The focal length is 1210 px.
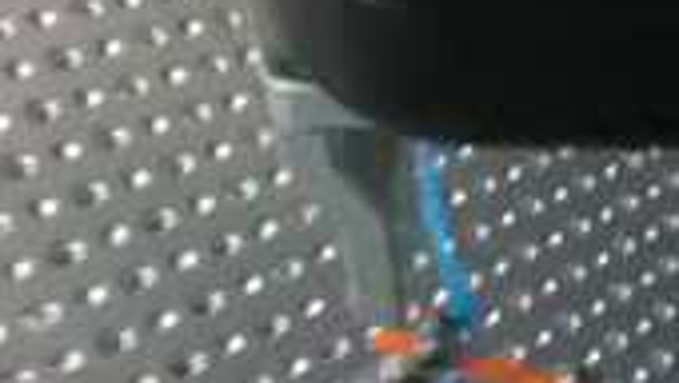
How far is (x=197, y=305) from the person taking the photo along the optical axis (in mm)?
363

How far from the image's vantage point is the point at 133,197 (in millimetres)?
367

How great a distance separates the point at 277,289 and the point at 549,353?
95 millimetres

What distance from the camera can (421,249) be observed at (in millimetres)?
398

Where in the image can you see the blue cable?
[437, 241]

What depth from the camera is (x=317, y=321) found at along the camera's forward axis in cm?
37.0

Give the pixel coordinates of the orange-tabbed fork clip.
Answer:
(477, 373)

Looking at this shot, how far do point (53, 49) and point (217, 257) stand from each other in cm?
7.9

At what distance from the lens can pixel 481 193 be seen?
419 mm

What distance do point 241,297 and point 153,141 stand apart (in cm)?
5.5

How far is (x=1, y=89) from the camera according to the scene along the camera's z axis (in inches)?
14.47

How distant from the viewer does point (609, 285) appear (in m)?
0.423

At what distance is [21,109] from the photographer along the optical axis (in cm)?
36.7

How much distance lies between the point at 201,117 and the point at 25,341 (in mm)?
93

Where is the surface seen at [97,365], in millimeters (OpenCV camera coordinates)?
(-64, 47, 339)

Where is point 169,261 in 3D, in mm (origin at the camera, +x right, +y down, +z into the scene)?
(-48, 20, 364)
